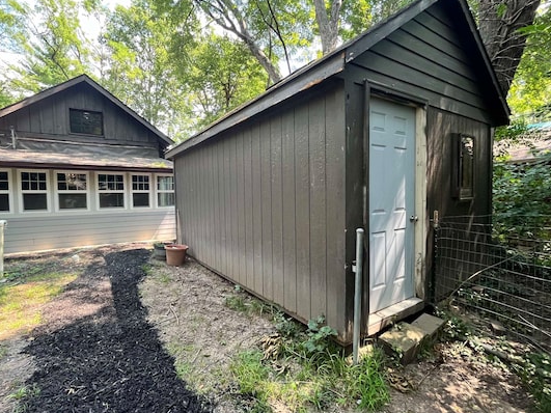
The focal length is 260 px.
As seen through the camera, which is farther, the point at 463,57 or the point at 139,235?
the point at 139,235

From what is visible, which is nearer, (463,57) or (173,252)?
(463,57)

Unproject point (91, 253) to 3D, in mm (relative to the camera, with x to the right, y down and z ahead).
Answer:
(-4869, 1251, 6629)

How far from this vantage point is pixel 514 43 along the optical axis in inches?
191

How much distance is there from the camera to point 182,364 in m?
2.36

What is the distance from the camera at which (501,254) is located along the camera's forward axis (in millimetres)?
4284

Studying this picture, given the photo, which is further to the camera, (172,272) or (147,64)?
(147,64)

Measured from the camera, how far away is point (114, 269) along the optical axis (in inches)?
208

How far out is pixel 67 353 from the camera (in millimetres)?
2486

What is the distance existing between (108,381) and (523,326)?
4121mm

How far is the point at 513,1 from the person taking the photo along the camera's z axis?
4698mm

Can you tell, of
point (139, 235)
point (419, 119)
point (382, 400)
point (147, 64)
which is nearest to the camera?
point (382, 400)

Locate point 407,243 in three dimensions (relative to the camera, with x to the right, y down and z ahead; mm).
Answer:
(1465, 417, 3062)

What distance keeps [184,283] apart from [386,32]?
173 inches

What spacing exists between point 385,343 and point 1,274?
6538mm

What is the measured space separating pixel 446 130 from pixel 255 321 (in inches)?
129

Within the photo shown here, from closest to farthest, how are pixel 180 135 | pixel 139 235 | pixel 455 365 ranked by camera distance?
pixel 455 365 < pixel 139 235 < pixel 180 135

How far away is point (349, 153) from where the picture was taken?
2292 millimetres

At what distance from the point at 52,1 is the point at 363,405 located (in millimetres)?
23383

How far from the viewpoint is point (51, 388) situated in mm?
1991

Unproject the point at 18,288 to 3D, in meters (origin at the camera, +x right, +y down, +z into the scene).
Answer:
(-4.33, 1.39, 4.13)

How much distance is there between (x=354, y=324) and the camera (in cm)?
229

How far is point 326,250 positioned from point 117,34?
68.7ft
